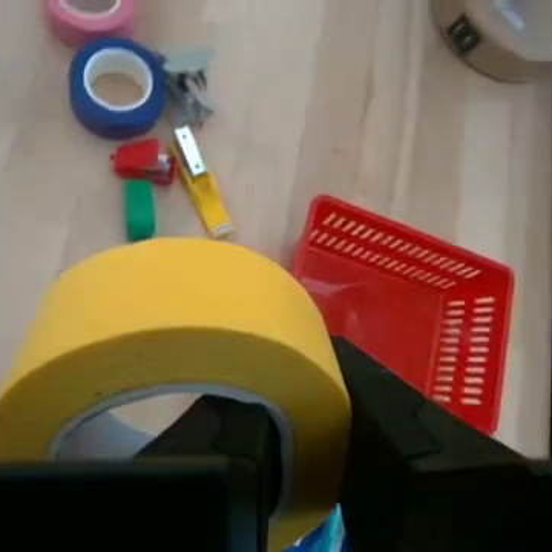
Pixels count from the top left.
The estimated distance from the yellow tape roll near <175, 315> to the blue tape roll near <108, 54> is 303mm.
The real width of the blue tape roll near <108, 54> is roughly 59mm.
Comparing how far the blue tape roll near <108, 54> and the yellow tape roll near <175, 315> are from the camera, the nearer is the yellow tape roll.
